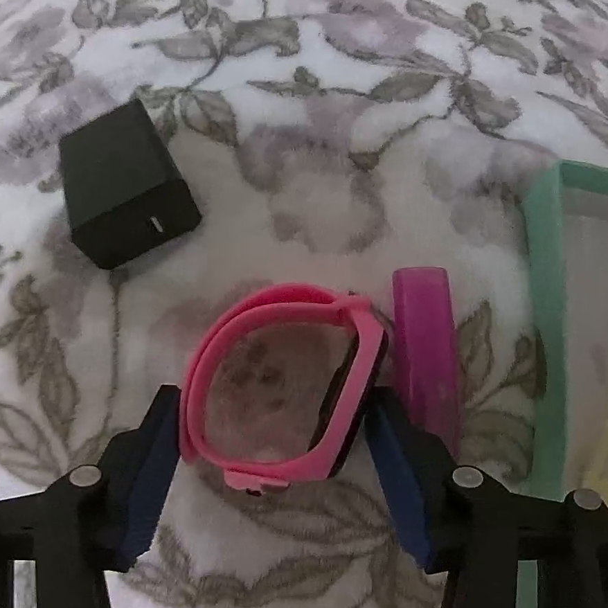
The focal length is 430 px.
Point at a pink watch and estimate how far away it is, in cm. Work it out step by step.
Location: (291, 302)
Opposite edges: (240, 489), (313, 285)
Span in pixels = √((313 - 240)² + (489 - 285)²) = 217 px
True span ≈ 6.3 cm
Depth = focal length × true span / span in pixels = 430 × 6.3 / 217 = 12.5 cm
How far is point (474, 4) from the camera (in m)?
0.191
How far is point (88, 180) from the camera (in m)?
0.133
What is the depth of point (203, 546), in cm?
11.8
